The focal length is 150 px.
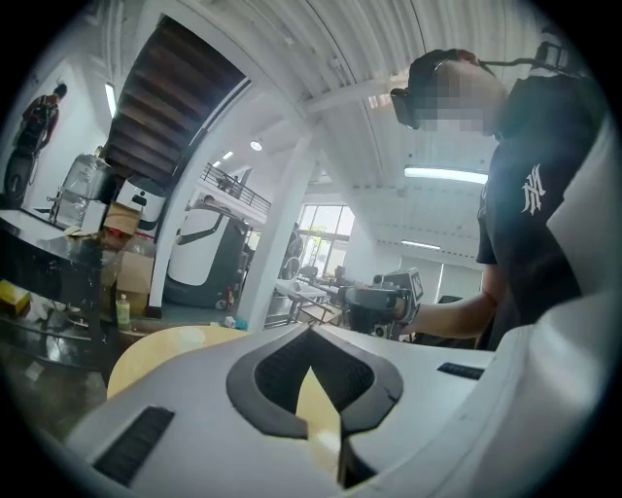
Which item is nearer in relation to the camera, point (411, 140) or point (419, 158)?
point (411, 140)

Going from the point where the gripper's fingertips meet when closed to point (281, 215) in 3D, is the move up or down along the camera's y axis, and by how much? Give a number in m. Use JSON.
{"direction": "up", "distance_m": 0.399}

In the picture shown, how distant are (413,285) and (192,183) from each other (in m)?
1.353

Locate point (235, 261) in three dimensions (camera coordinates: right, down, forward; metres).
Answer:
(-0.819, 0.108, 1.478)

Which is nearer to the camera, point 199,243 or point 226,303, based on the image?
point 199,243

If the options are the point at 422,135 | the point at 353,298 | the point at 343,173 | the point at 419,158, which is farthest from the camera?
the point at 343,173

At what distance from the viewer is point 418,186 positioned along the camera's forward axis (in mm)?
2073

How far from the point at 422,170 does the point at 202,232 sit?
8.162 ft

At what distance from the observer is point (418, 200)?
243.0cm

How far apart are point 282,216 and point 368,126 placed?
1.529 meters

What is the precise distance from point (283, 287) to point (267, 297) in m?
0.185

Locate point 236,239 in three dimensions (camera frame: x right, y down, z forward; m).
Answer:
(-0.796, -0.120, 1.456)

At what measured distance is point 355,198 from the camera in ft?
9.694

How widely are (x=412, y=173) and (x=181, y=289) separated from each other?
2818mm

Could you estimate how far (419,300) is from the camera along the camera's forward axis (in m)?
0.245

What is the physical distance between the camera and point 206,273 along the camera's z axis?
124.4 centimetres

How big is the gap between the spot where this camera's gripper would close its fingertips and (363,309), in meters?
0.152

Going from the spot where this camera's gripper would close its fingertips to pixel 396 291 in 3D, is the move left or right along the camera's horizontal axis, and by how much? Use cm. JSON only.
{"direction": "right", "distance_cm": 13.5}

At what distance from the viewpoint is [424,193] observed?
7.085 ft

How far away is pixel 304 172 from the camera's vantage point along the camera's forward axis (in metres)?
1.526

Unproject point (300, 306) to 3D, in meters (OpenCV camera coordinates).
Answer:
(-0.099, 0.497, 1.262)

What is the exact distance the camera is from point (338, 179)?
2311mm

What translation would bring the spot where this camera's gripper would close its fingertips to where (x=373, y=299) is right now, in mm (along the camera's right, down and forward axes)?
(92, 24, 112)

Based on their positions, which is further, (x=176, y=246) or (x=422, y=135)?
(x=422, y=135)

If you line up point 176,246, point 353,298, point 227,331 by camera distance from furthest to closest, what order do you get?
point 176,246, point 227,331, point 353,298

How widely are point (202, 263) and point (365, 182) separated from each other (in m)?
2.792

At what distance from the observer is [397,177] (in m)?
2.080
